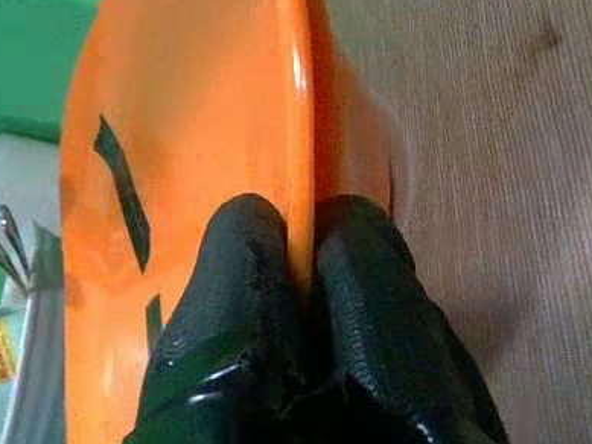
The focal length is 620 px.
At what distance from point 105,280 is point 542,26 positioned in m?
0.16

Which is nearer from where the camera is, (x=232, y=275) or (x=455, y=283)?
(x=232, y=275)

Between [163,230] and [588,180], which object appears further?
[163,230]

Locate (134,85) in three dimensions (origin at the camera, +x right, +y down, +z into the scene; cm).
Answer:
(-5.2, -4.4, 19.4)

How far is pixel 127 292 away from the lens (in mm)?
206

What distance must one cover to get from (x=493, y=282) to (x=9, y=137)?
1.456 feet

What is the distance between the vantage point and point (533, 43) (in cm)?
15.1

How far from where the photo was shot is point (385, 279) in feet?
0.24

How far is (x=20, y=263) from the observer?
316 mm

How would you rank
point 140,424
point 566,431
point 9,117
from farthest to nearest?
point 9,117 > point 566,431 > point 140,424

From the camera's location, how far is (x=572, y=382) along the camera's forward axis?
0.432 ft

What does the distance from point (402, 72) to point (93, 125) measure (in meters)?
0.11

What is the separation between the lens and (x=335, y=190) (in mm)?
86

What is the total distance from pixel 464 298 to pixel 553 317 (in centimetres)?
2.6

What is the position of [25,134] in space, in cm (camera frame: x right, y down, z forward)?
(-22.1, -7.1, 48.3)

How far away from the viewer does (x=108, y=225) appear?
22.0cm

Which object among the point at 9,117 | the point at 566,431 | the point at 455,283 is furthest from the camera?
the point at 9,117

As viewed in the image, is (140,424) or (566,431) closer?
(140,424)

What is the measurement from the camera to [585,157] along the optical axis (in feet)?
0.45

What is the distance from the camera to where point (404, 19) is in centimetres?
19.6

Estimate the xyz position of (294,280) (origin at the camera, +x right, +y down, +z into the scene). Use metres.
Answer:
(0.000, 0.007, 0.077)

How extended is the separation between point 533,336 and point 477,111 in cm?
5.8
